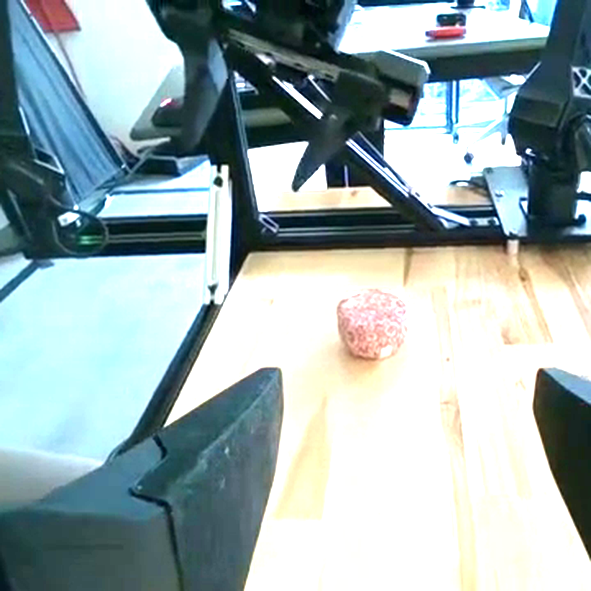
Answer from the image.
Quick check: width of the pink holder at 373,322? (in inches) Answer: 2.3 inches
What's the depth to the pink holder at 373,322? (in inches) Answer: 17.4 inches
